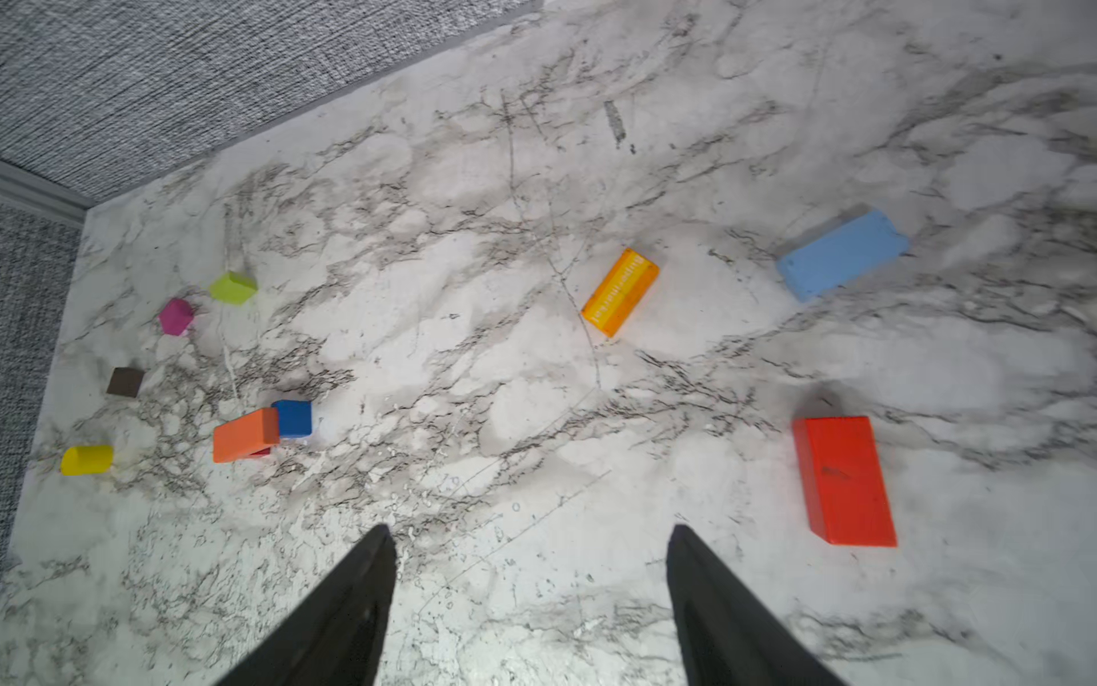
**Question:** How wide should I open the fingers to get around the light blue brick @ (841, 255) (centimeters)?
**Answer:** 3.2

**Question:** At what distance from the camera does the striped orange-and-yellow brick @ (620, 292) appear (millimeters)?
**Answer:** 275

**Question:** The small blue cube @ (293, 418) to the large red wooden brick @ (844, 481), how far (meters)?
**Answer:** 0.408

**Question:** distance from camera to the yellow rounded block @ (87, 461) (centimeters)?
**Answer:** 43.4

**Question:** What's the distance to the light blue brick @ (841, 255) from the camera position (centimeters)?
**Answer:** 23.3

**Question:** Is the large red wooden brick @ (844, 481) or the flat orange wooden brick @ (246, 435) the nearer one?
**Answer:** large red wooden brick

